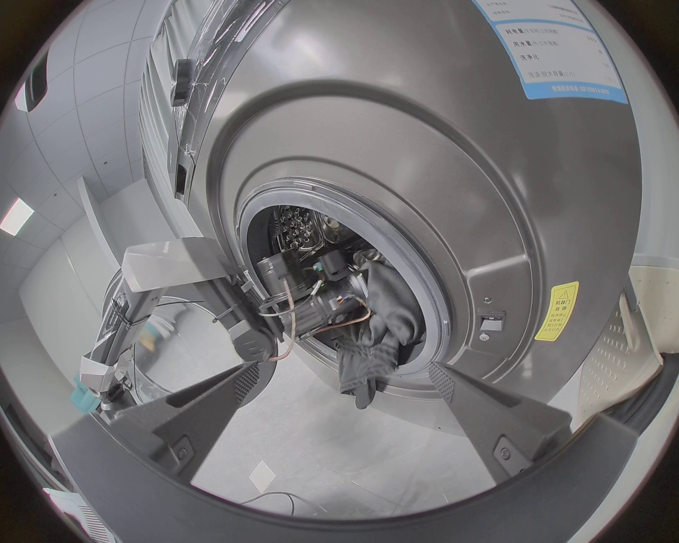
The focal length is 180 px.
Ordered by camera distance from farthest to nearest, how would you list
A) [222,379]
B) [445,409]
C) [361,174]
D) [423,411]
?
[423,411] > [445,409] > [361,174] > [222,379]

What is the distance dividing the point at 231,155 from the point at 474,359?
1.096 feet

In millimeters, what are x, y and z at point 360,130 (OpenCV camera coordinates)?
(12, -81, 90)

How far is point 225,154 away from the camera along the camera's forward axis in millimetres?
163

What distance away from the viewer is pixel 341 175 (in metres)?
0.119

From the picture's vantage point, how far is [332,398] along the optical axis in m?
0.576

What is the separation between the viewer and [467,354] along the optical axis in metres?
0.151

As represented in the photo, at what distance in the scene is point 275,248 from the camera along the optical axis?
0.343 metres

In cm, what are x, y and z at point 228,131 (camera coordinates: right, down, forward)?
(-10.6, -13.4, 13.3)

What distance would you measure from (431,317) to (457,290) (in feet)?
0.119

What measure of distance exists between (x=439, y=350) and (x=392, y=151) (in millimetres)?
181

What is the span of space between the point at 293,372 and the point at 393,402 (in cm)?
54.9

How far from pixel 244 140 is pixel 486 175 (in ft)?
0.632

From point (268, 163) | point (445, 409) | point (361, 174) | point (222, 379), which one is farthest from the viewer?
point (445, 409)

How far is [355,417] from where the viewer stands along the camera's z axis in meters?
0.486

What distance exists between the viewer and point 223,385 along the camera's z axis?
0.211 ft

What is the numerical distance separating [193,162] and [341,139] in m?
0.235

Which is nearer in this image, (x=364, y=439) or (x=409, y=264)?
(x=409, y=264)

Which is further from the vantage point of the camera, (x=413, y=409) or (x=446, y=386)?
(x=413, y=409)

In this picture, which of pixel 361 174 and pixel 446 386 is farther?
pixel 361 174

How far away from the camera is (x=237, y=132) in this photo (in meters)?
0.133

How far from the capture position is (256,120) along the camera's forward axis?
0.116 metres

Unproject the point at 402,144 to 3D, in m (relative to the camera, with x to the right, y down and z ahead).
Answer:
(0.034, -0.068, 0.083)
